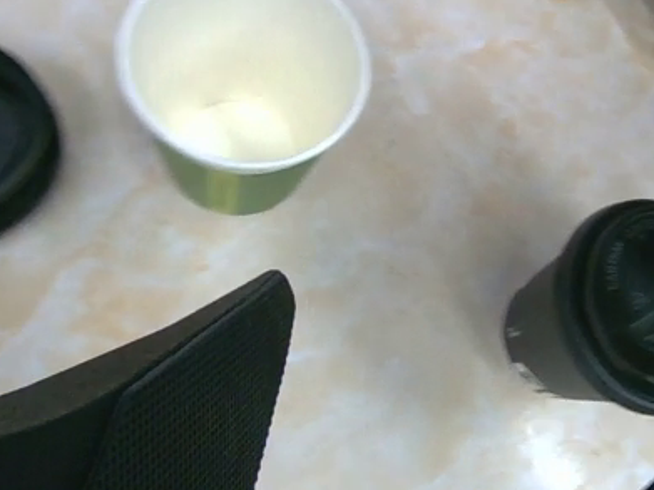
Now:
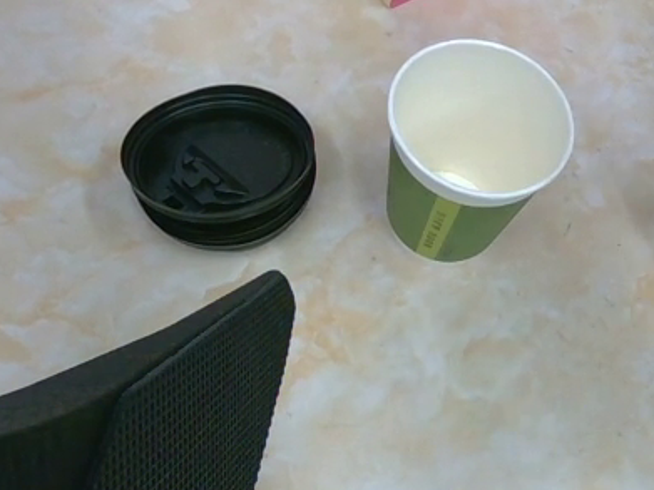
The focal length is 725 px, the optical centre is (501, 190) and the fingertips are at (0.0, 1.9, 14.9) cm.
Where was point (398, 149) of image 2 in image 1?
[142, 121]
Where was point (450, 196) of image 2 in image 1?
[223, 169]
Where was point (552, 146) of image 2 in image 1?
[342, 84]
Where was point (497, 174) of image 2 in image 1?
[282, 118]
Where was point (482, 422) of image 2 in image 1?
[318, 383]
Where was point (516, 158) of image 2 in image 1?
[303, 96]
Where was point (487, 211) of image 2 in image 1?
[272, 174]
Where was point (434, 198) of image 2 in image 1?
[205, 170]
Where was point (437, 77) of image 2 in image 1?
[185, 11]
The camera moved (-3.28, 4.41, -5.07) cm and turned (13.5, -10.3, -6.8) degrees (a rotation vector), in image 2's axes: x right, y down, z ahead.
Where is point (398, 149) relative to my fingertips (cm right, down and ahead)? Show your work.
In image 1: (142, 121)
Lens distortion: small
Without the rotation = (142, 121) rotated by (-13.5, 10.3, 6.8) degrees = (293, 260)
Shift in y = 260 - 149 = 111 px
Pixels from centre = 260 - 190 = 70 px
Depth = (focal length · move down - pixels from centre · move ahead) / shift = (725 · 4.41 - 70 · (-5.07)) / 111 = (3197.25 - (-354.9)) / 111 = 3552.15 / 111 = 32.0 cm
Right of the camera = (x - centre x) · depth / focal length = (398 - 501) · 32.0 / 725 = -4.5 cm
Down from the camera = (y - centre y) · depth / focal length = (149 - 190) · 32.0 / 725 = -1.8 cm
Offset = (right, down, depth) - fingertips = (-4.5, -1.8, 32.0) - (0.0, 1.9, 14.9) = (-4.5, -3.7, 17.1) cm
If I closed now, would that point be between the fingertips? no
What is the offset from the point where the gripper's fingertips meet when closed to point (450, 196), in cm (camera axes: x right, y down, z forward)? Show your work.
In image 1: (223, 169)
Lens distortion: small
Without the rotation = (223, 169) rotated by (-13.5, 10.3, 6.8) degrees = (356, 314)
Shift in y = 314 - 196 = 118 px
Pixels from centre = 314 - 190 = 124 px
Depth = (focal length · move down - pixels from centre · move ahead) / shift = (725 · 4.41 - 124 · (-5.07)) / 118 = (3197.25 - (-628.68)) / 118 = 3825.93 / 118 = 32.4 cm
Right of the camera = (x - centre x) · depth / focal length = (450 - 501) · 32.4 / 725 = -2.3 cm
Down from the camera = (y - centre y) · depth / focal length = (196 - 190) · 32.4 / 725 = 0.3 cm
Offset = (right, down, depth) - fingertips = (-2.3, 0.3, 32.4) - (0.0, 1.9, 14.9) = (-2.3, -1.6, 17.5) cm
If I closed now, would that point be between the fingertips? no
